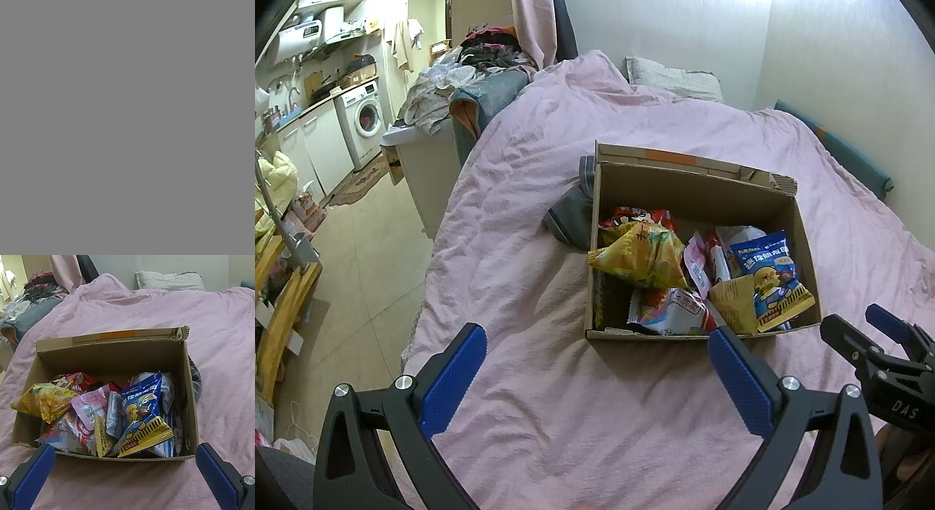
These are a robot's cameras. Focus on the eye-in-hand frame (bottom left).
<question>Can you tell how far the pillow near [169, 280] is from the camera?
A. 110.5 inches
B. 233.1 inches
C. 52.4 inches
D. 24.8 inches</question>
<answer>C. 52.4 inches</answer>
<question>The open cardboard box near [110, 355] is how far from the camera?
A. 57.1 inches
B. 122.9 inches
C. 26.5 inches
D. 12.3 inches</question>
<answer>D. 12.3 inches</answer>
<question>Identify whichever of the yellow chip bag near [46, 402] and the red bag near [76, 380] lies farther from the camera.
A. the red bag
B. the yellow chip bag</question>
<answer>A. the red bag</answer>
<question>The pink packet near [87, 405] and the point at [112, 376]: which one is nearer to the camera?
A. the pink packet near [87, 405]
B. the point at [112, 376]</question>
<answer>A. the pink packet near [87, 405]</answer>
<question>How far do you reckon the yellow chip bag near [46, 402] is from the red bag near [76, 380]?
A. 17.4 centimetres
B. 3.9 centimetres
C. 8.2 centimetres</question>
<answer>C. 8.2 centimetres</answer>
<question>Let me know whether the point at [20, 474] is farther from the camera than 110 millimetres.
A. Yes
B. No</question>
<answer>B. No</answer>
